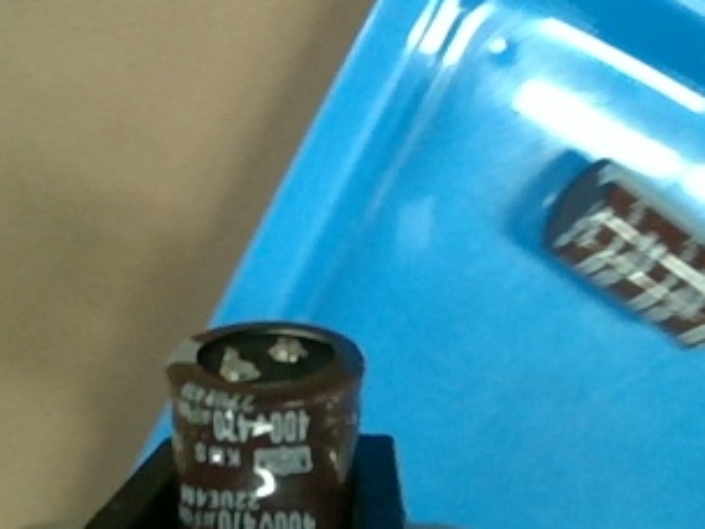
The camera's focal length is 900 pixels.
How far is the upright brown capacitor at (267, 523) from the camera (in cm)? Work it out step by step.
Physical size: about 2.4 cm
Edge pixels: (182, 523), (349, 523)
Size in the image = 349 - 182 = 167 px
Depth = focal length * physical size / size in the image = 900 * 2.4 / 167 = 12.9 cm
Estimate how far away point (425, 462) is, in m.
0.252
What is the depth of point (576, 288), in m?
0.247
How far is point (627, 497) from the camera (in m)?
0.256
